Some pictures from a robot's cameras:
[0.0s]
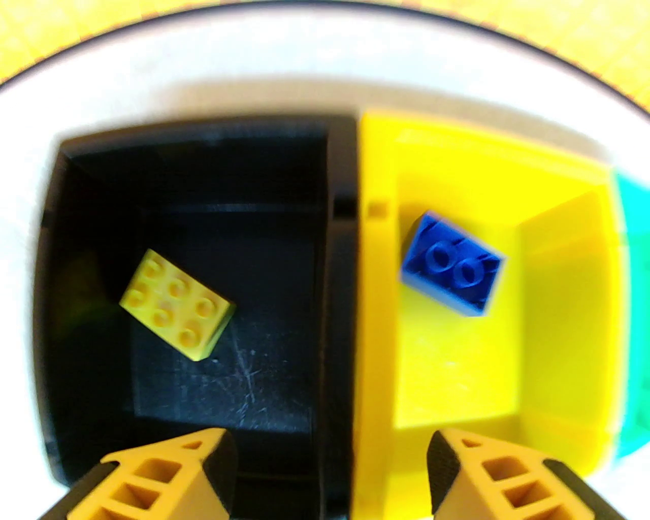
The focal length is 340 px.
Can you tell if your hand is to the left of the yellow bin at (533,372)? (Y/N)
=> Y
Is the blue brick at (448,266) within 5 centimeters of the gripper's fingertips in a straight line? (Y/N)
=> N
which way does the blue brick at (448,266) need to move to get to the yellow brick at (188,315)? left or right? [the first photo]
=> Left
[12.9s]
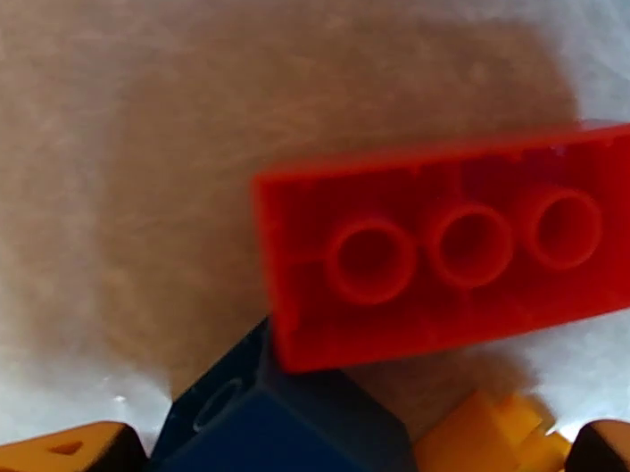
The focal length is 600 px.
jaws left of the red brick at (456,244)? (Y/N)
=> Y
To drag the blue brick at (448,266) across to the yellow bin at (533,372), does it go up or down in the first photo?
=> Down
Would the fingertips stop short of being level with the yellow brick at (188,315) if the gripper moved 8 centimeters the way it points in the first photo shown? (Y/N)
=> N
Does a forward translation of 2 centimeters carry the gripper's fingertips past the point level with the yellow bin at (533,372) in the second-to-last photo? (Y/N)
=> N
